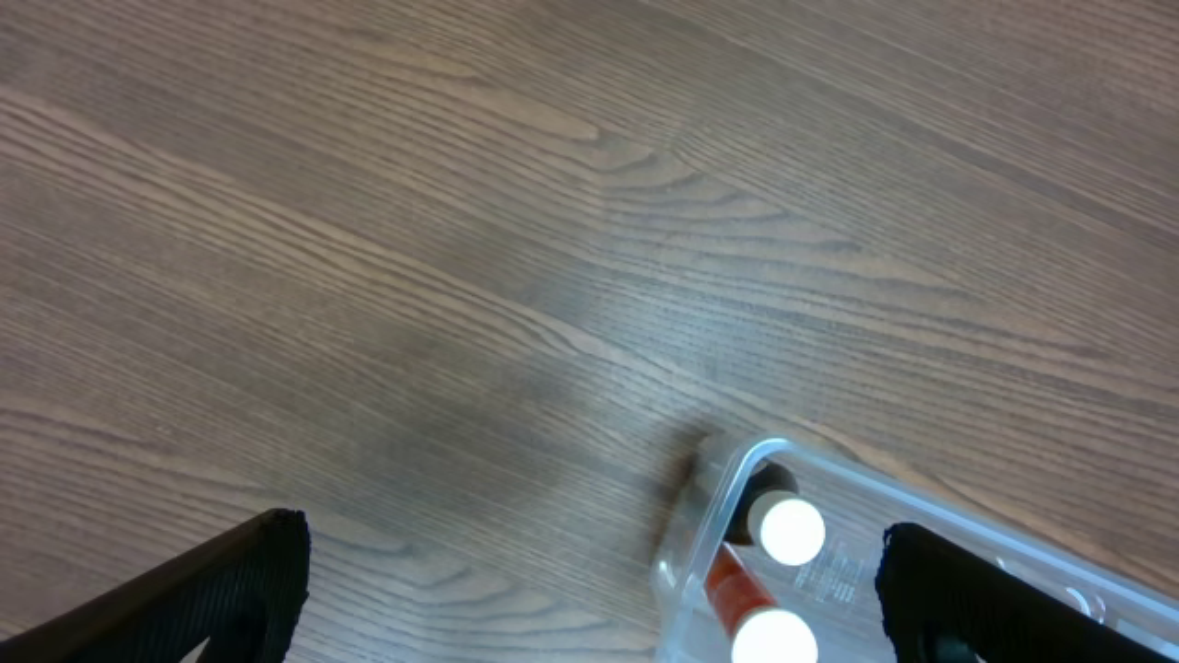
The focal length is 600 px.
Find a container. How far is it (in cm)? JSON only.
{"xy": [824, 590], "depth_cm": 38.0}
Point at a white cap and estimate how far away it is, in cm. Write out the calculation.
Position in the image: (787, 527)
Endpoints: (764, 550), (809, 504)
Apparent size = √((809 - 764)² + (550 - 504)²) = 64 px
True size ≈ 2.8 cm
Depth = focal length · true size / apparent size = 600 · 2.8 / 64 = 26.2 cm
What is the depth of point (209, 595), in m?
0.072
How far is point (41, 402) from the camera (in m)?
0.348
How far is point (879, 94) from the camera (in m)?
0.394
